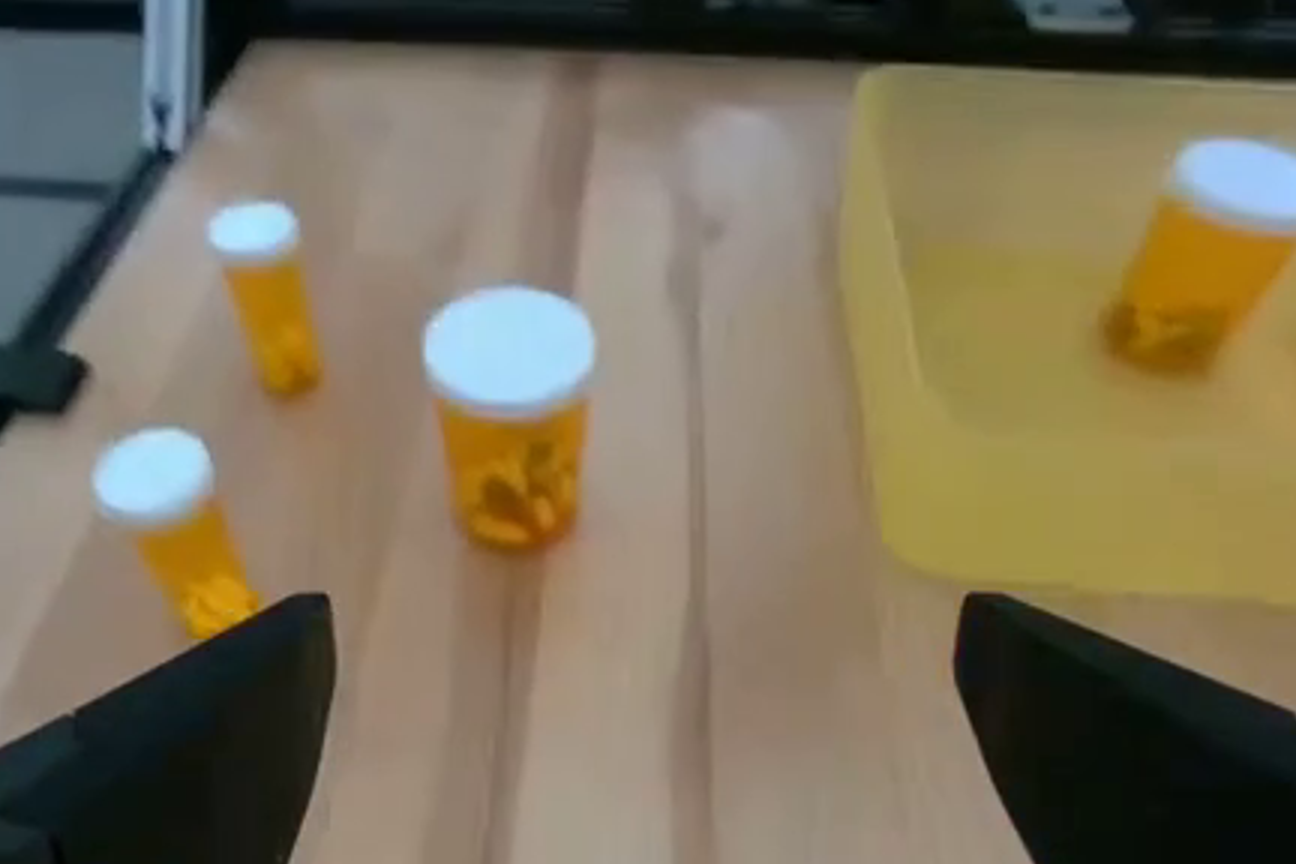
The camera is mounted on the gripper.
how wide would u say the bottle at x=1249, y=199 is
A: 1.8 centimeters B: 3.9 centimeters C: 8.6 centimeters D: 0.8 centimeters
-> B
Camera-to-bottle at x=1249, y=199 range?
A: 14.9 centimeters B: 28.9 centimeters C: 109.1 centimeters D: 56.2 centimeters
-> B
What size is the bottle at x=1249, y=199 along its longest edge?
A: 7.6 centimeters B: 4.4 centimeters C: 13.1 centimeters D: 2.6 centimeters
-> A
